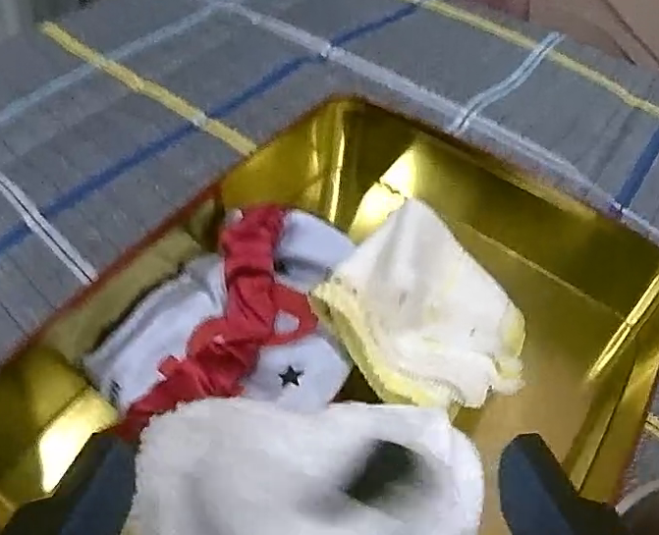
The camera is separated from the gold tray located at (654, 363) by 19.3 cm.
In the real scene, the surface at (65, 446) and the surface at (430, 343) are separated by 13.5 cm, point to point.
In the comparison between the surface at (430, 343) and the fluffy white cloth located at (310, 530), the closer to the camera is the fluffy white cloth located at (310, 530).
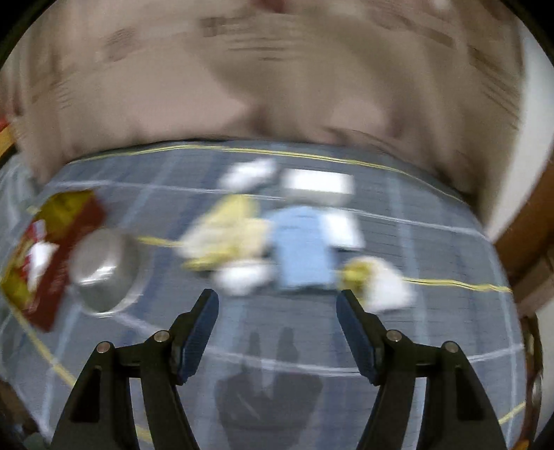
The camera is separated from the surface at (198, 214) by 29.1 cm.
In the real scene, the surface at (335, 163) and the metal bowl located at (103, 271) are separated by 38.3 cm, point to point.
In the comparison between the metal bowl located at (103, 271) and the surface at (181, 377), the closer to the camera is the surface at (181, 377).
